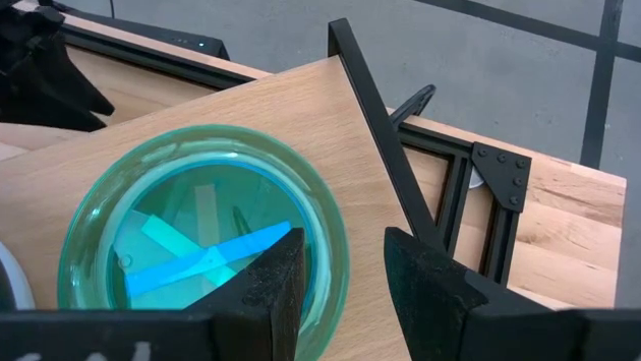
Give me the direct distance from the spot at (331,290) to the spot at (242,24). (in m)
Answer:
1.4 metres
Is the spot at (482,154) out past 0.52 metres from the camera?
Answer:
no
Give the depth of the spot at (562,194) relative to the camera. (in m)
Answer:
0.4 metres
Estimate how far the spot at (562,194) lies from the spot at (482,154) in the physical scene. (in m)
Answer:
0.1 metres
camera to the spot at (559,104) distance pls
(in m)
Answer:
1.3 metres
